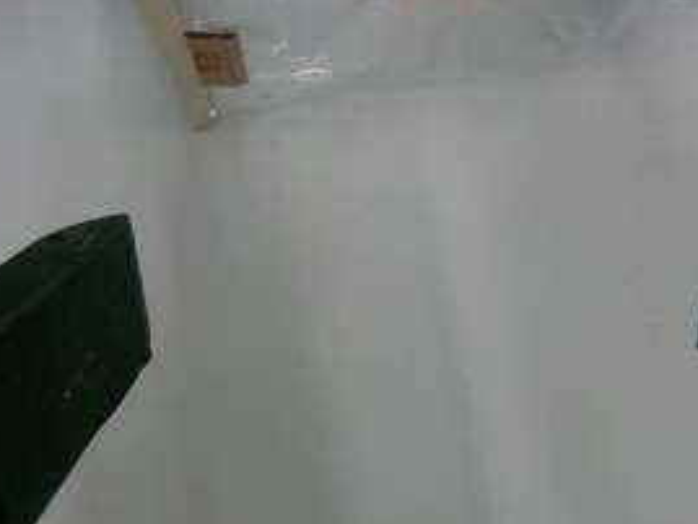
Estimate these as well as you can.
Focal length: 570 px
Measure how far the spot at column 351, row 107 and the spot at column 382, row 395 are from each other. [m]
The distance is about 0.122 m.
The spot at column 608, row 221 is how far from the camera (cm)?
It's roughly 22.9 cm from the lens.
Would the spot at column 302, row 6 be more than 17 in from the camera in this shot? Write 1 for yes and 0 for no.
0
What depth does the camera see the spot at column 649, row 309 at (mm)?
It's about 223 mm away.
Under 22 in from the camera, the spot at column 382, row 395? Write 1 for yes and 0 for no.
1
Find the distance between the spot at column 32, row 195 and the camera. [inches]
9.7 in or so.
